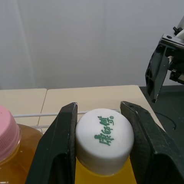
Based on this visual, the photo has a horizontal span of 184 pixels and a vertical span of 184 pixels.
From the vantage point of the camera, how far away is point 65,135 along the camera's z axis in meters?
0.065

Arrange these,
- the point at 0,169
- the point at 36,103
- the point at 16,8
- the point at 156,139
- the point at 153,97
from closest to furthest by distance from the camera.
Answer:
1. the point at 156,139
2. the point at 0,169
3. the point at 153,97
4. the point at 36,103
5. the point at 16,8

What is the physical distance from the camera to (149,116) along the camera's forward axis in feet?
0.254

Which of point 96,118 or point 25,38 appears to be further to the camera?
point 25,38

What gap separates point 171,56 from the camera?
181 mm

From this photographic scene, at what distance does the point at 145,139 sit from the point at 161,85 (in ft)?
0.311

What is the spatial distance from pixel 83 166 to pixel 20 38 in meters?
1.004

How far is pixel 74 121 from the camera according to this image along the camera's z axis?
0.270ft

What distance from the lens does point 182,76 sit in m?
0.180

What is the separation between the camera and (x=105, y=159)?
2.68 inches

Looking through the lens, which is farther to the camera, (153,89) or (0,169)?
(153,89)

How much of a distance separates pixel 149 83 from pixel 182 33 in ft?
0.257

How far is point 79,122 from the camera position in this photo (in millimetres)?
79

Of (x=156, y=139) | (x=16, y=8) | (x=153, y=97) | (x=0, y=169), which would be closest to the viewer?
(x=156, y=139)

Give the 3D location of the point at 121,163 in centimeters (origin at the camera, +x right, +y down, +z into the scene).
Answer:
(1.4, 3.4, 7.2)

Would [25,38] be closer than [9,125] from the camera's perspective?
No

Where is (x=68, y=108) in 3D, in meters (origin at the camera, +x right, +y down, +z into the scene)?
(-0.014, 0.010, 0.088)

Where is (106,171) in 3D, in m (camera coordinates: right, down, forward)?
(0.007, 0.039, 0.074)

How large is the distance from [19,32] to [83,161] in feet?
3.269

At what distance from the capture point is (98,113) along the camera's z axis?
8.2 cm

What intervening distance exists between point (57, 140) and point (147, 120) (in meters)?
0.043

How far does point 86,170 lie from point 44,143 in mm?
37

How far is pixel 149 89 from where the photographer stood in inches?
5.92
